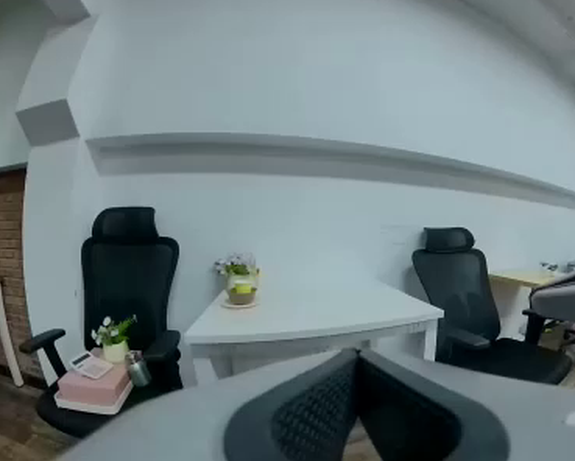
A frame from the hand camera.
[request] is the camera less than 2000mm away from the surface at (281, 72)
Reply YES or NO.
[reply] YES
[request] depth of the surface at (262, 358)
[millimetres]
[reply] 1149mm
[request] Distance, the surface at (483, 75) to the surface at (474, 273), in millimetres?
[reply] 1509mm
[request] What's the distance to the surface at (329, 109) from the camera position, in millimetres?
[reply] 1094mm
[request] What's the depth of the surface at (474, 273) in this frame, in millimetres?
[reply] 1069mm
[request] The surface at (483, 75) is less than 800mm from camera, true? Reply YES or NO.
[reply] NO
